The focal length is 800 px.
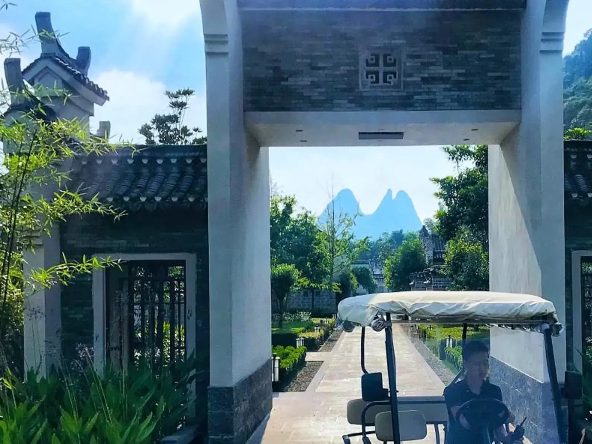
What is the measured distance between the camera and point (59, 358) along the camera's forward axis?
10324 mm

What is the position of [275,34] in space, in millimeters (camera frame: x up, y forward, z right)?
(2231, 9776, -225)

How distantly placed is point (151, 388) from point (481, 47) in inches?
215

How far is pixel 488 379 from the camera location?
15.2 ft

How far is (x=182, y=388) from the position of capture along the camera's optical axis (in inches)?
375

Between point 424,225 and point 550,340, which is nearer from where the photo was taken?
point 550,340

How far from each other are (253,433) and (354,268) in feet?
133

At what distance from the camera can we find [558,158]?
8.75 m

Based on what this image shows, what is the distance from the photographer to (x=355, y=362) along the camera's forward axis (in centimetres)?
2057

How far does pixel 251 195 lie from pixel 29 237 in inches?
120

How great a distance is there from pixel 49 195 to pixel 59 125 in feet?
8.77

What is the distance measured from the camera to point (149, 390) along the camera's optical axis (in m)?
8.76

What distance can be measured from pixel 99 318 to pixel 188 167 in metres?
2.26

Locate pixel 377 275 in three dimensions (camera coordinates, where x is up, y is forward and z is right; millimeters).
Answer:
(-4377, 65211, 6696)

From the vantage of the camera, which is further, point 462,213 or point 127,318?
point 462,213

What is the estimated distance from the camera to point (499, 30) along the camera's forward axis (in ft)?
31.3

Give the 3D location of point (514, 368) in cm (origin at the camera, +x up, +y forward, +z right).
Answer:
(-171, 905, 254)

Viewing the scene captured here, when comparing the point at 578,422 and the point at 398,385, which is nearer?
the point at 398,385

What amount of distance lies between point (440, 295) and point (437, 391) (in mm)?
1003

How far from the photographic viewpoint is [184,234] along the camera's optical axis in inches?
413

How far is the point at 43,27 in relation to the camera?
1192cm

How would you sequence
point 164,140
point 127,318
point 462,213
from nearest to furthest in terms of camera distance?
point 127,318 → point 462,213 → point 164,140

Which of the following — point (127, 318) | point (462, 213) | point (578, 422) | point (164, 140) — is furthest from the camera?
point (164, 140)
